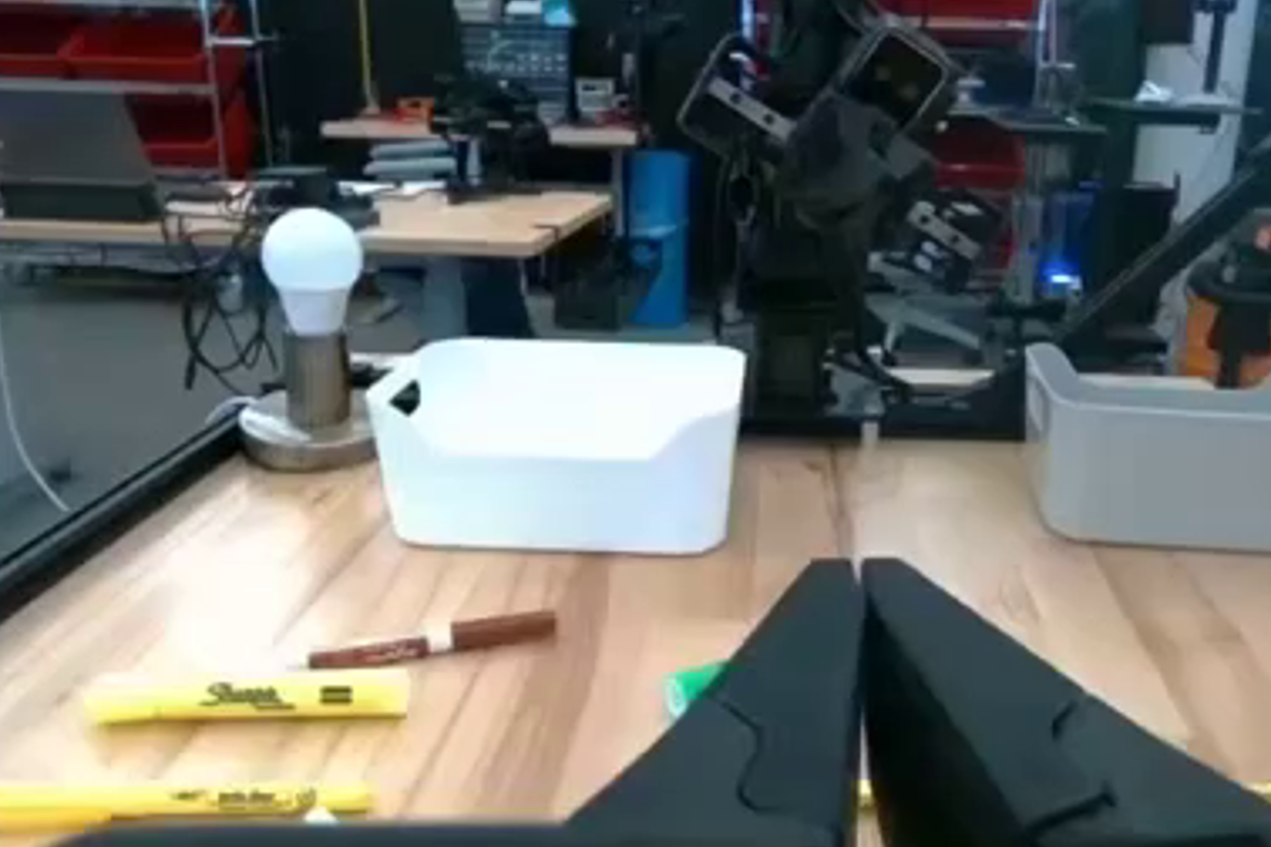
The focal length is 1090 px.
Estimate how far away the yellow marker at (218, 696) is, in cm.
43.2
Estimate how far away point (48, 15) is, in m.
3.623
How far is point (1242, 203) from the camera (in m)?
0.728
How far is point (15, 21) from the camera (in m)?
3.622
